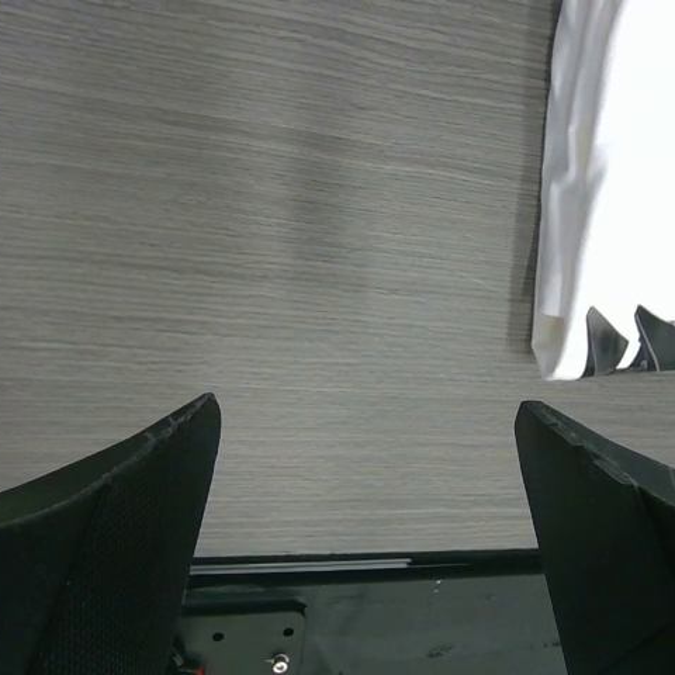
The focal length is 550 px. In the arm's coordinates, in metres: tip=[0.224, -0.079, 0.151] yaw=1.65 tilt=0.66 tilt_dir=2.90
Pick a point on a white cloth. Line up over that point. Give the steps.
White cloth: at (672, 214)
Going straight down, the gripper lands at: (308, 307)
Gap right in the image ≈ 0.184 m
Gap up in the image ≈ 0.048 m
Image right, in the arm's axes = (cos(yaw), sin(yaw)) = (cos(1.65), sin(1.65)) = (-0.079, 0.997)
Image up, in the arm's axes = (-sin(yaw), cos(yaw)) = (-0.997, -0.079)
Move = gap right × image right + gap up × image up = 0.184 × (-0.079, 0.997) + 0.048 × (-0.997, -0.079) = (-0.062, 0.180) m
New position = tip + move = (0.224, -0.079) + (-0.062, 0.180) = (0.162, 0.101) m
Distance to move = √((-0.062)² + 0.180²) = 0.190 m
Lined up already (within 0.02 m)? 0.190 ≥ 0.02, so no
